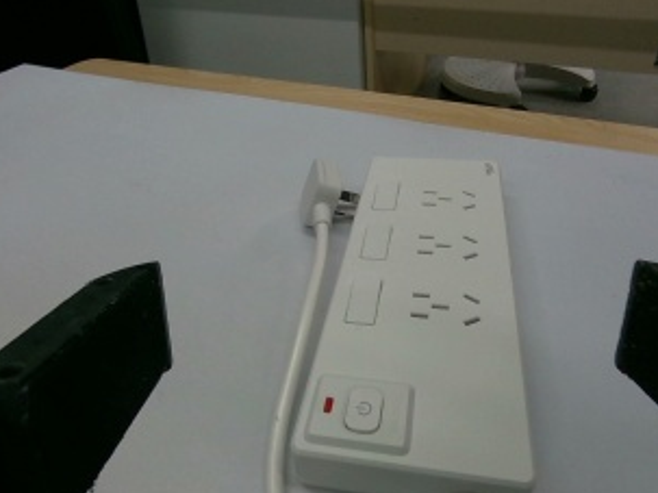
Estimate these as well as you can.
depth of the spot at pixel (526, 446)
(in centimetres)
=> 16.2
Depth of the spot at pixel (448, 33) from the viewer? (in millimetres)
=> 1294
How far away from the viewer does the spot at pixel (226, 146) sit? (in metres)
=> 0.406
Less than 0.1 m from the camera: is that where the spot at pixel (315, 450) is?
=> No
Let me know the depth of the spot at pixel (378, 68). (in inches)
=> 57.9
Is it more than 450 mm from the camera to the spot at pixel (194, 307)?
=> No
